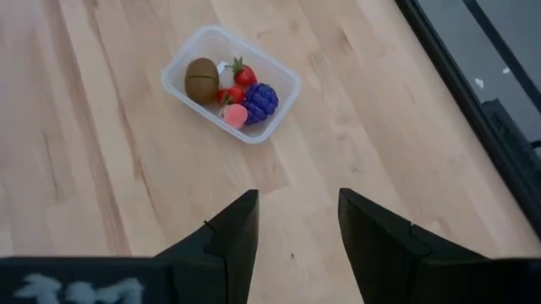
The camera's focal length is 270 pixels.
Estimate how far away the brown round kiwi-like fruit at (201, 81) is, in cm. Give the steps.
True size ≈ 4.8 cm
Endpoints: (184, 81), (219, 81)
Size in pixels = 219 − 184 = 35 px
Depth = focal length × true size ÷ size in pixels = 270 × 4.8 ÷ 35 = 37.0 cm
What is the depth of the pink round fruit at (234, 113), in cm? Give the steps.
True size ≈ 2.8 cm
Endpoints: (230, 124), (239, 105)
Size in pixels = √((239 − 230)² + (124 − 105)²) = 21 px
Depth = focal length × true size ÷ size in pixels = 270 × 2.8 ÷ 21 = 36.0 cm
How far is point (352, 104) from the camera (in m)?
0.43
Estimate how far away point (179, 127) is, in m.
0.41
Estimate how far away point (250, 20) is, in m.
0.46
